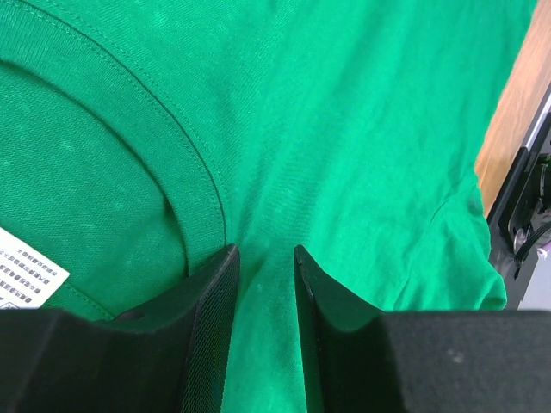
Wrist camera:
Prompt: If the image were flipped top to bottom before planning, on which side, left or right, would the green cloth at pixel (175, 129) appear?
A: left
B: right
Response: A

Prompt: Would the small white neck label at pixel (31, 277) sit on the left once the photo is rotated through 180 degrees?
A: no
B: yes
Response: A

